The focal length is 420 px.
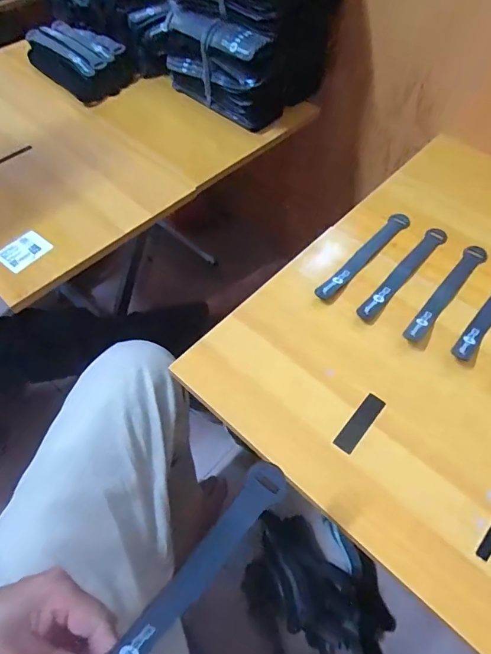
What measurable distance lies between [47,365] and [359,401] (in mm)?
711

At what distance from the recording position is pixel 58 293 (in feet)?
2.779

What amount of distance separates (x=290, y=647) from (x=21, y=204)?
33.97 inches

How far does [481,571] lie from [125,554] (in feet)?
1.091

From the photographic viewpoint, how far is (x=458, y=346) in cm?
45.3

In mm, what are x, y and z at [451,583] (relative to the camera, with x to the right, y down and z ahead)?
(170, 213, 345)

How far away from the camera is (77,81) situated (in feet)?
2.431

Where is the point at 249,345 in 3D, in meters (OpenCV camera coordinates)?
(0.004, 0.021, 0.467)

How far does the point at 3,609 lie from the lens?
0.283 meters

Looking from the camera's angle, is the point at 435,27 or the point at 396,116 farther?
the point at 396,116

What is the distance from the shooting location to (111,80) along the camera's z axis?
76.7cm

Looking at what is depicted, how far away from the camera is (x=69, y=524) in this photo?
16.43 inches

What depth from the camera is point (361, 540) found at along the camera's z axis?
36.7cm

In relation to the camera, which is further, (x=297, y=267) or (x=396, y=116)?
(x=396, y=116)

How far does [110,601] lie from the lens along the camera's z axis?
41.4 centimetres

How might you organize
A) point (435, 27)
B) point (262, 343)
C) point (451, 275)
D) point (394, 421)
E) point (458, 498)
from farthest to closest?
point (435, 27) > point (451, 275) > point (262, 343) > point (394, 421) > point (458, 498)

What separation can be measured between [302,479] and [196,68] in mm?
659

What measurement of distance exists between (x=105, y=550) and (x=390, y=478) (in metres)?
0.293

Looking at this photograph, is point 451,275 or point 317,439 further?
point 451,275

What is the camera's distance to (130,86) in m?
0.783

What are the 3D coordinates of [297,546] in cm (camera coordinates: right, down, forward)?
(9.8, 41.3, 78.6)

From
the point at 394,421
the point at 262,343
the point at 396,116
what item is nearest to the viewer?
the point at 394,421

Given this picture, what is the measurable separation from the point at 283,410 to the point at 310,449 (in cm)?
4.8
